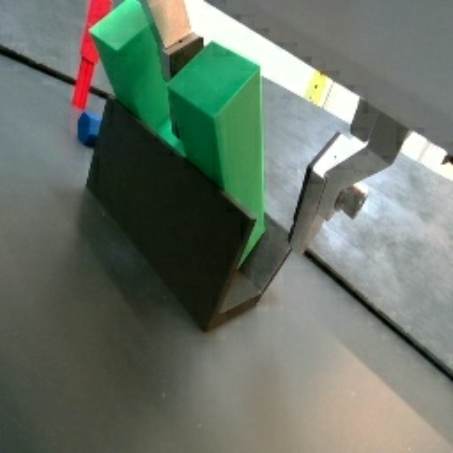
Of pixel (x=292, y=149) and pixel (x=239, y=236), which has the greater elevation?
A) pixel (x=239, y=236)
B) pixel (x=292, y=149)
B) pixel (x=292, y=149)
